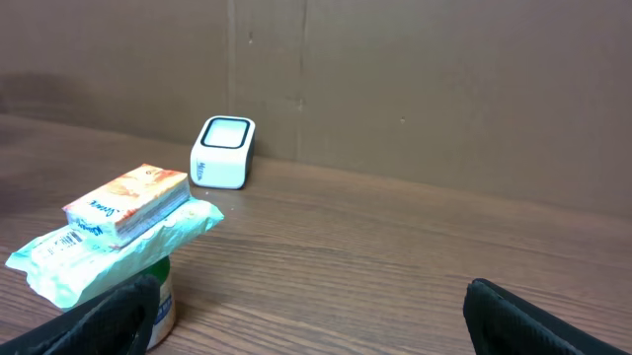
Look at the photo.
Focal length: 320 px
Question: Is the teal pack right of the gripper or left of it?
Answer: left

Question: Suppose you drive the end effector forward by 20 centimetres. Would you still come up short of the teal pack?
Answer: no

